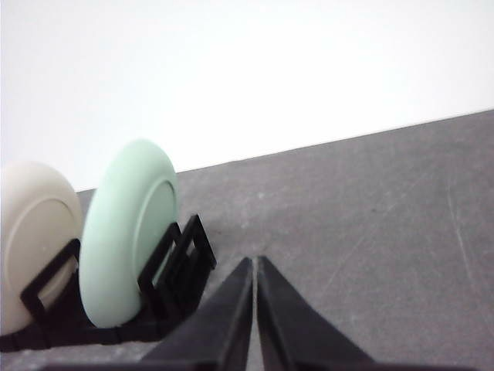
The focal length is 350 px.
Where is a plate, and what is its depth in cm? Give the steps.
Pixel: (133, 208)
Opposite edges: (90, 319), (159, 146)
Apparent span = √((159 - 90)² + (319 - 146)²) = 186 px
Physical span ≈ 18.1 cm
Distance = focal length × physical span / apparent span = 350 × 18.1 / 186 = 34.1 cm
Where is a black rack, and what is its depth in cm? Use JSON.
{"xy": [170, 299], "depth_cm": 34.4}
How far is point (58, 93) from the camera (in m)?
0.767
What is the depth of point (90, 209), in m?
0.295
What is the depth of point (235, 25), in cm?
66.9
